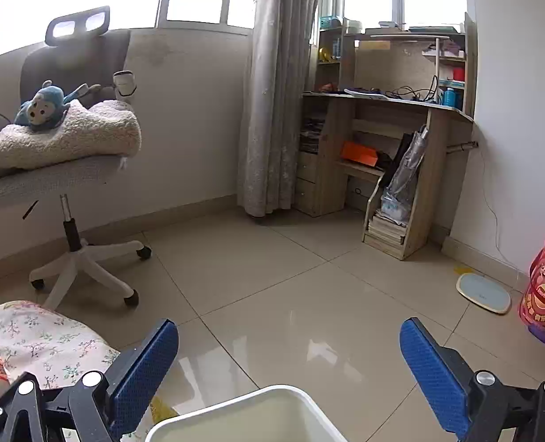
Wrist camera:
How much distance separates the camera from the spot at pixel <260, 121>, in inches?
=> About 49.8 in
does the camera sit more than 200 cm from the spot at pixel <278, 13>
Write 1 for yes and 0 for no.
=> 0
